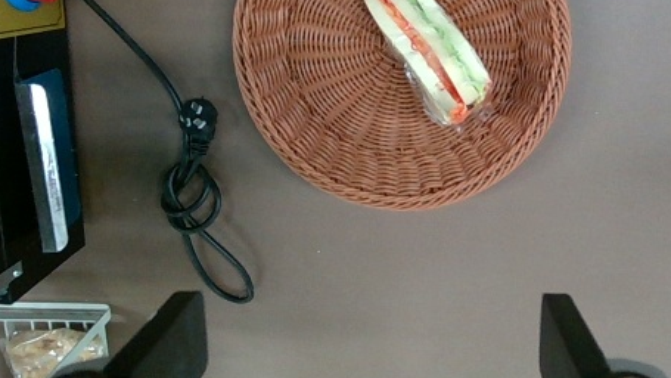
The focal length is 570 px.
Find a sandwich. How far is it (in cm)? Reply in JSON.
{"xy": [440, 59], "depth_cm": 44.7}
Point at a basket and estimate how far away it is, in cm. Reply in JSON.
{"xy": [332, 102], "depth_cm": 55.1}
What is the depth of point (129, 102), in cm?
56.8
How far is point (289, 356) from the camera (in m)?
0.642
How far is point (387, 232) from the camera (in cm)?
60.0
